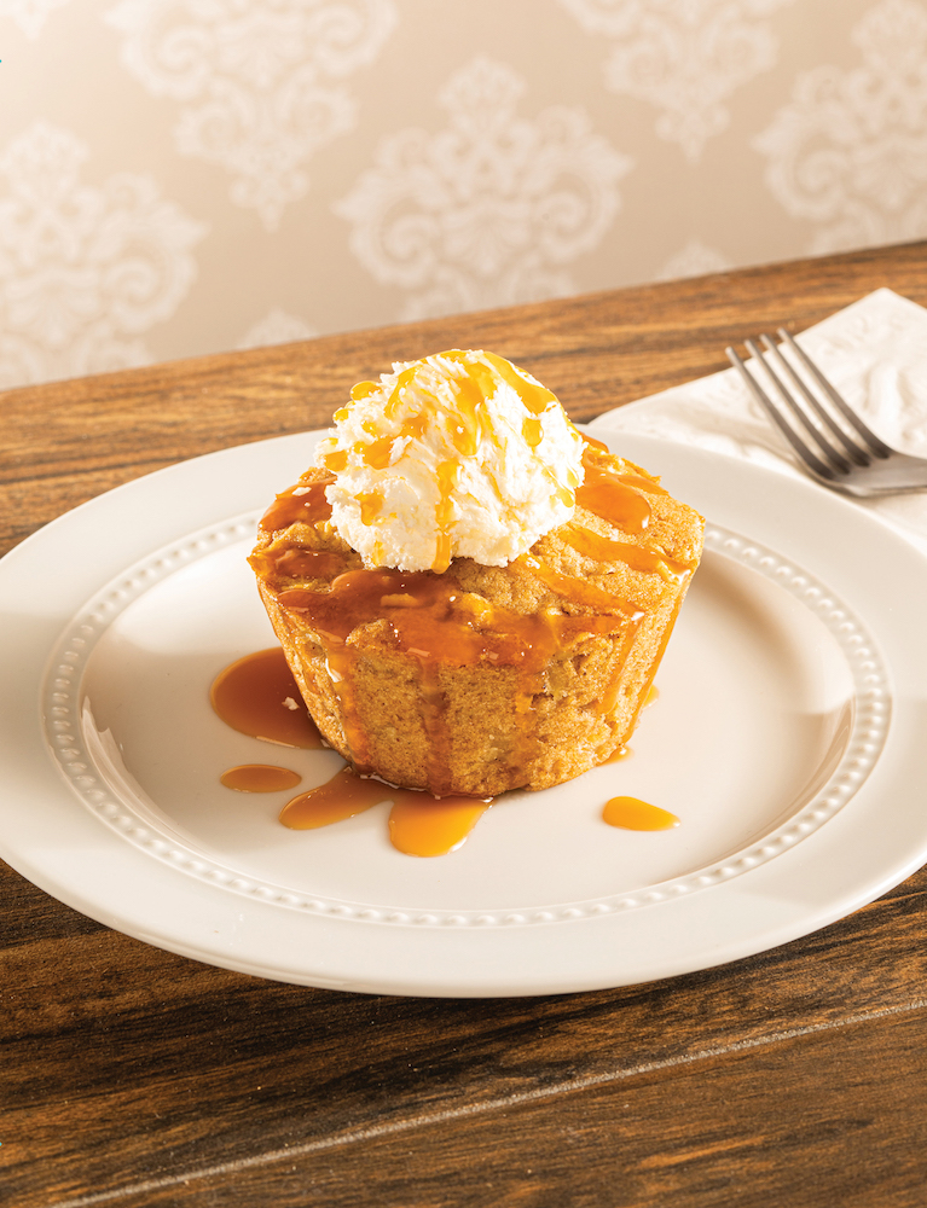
### how far away is the scoop of vanilla ice cream from the camera in this shot
A rough figure will do.
0.36 m

### Tell me the distance between the camera and the individual cake. A rough figure will do.
0.37 m

### How far is pixel [641, 706] from me, looking through this camera? A rough figure will do.
0.39 m

### I want to know how far pixel [893, 492] is from the camera. A rough figure will do.
0.45 m

